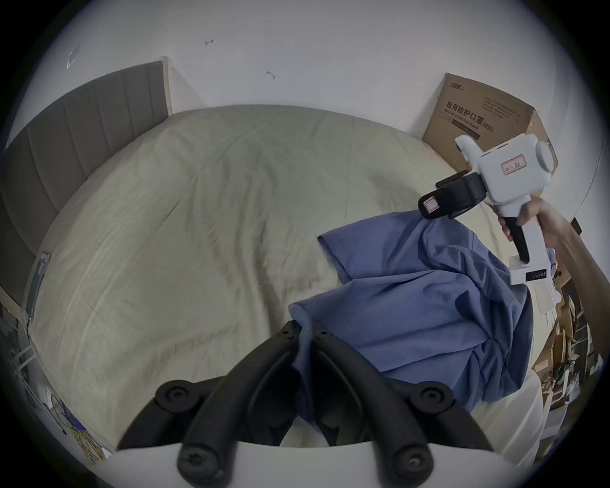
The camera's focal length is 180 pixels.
please estimate depth for the spot at (201,125)
Options: 45.6 centimeters | 363.2 centimeters | 91.1 centimeters | 181.9 centimeters
45.6 centimeters
The spot at (374,130) or the spot at (430,309): which one is nearer the camera?
Options: the spot at (430,309) | the spot at (374,130)
the spot at (430,309)
From the camera, how far is the spot at (281,357)?
Options: 6.9 centimeters | 20.8 centimeters | 4.0 centimeters | 12.0 centimeters
6.9 centimeters
Please verify whether the lens is less than 30 centimeters from the spot at (389,284).
Options: No | Yes
Yes
Please give distance of the spot at (201,125) from the spot at (281,357).
Options: 141.2 centimeters | 599.0 centimeters | 68.6 centimeters | 290.9 centimeters
68.6 centimeters
The spot at (198,243): less than 10 centimeters from camera?
Options: No | Yes
No
Checking: how far is the spot at (389,284) from the spot at (374,130)?
Options: 128.7 centimeters | 72.1 centimeters
72.1 centimeters
